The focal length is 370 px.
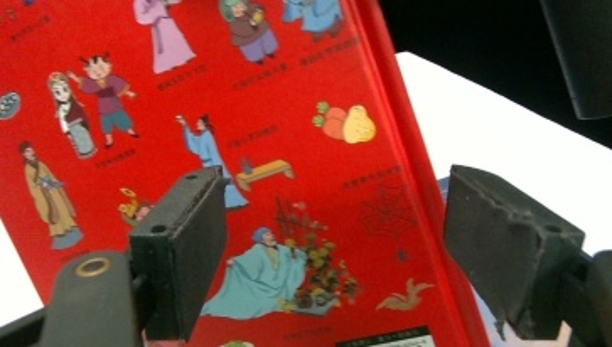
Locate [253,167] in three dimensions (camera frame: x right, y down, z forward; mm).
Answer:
(-15, -2, 108)

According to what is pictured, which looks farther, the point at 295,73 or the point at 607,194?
the point at 607,194

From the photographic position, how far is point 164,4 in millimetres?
100

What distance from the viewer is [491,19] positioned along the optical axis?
1.110 meters

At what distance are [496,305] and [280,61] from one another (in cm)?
8.2

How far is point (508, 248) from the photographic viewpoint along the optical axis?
85 millimetres

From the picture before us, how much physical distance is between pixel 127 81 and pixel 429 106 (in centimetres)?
43.3

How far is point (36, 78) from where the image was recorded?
0.414 feet

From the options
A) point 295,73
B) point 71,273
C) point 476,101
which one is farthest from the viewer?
point 476,101

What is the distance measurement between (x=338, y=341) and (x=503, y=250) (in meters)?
0.060

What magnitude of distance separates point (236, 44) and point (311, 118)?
2.8 centimetres

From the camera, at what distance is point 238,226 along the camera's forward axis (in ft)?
0.381

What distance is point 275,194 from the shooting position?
0.108 m

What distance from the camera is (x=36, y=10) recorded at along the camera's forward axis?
0.116m

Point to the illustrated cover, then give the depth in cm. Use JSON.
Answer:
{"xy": [243, 88], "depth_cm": 10.0}

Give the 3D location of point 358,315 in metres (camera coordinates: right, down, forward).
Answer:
(0.016, 0.043, 0.112)

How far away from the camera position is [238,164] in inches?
4.29

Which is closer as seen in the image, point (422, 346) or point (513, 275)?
point (513, 275)
